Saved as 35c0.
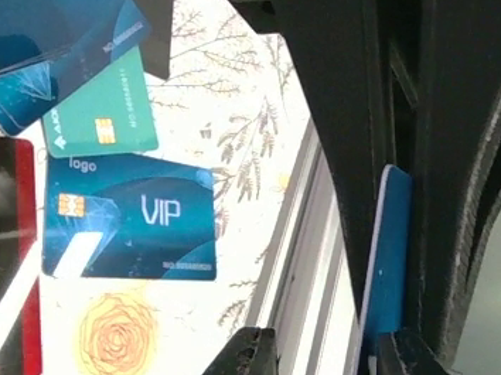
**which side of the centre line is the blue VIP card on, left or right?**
left

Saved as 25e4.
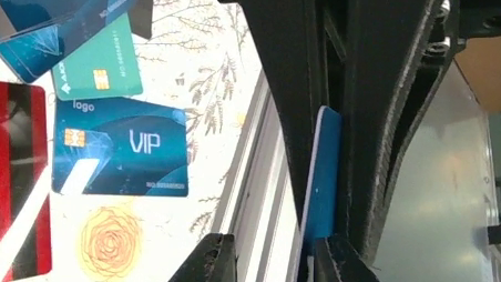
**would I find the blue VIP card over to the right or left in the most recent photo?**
left

